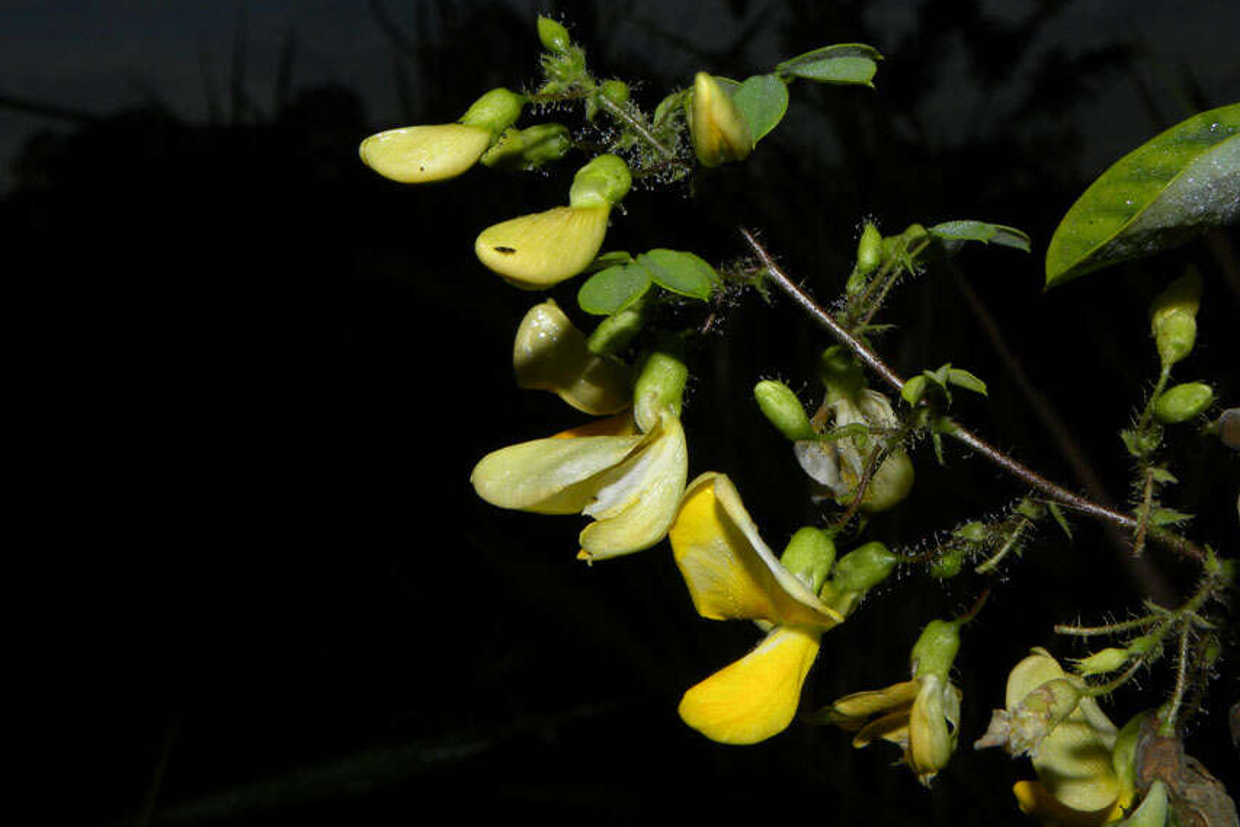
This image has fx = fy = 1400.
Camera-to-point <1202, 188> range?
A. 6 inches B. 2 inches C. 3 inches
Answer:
C
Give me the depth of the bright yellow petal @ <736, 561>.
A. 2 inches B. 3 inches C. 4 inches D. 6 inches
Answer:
C
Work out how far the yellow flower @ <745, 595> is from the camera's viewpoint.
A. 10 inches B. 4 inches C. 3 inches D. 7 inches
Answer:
B
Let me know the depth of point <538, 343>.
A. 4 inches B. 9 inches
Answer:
A
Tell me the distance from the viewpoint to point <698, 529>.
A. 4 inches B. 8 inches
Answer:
A
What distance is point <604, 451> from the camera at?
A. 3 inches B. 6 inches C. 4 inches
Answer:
C
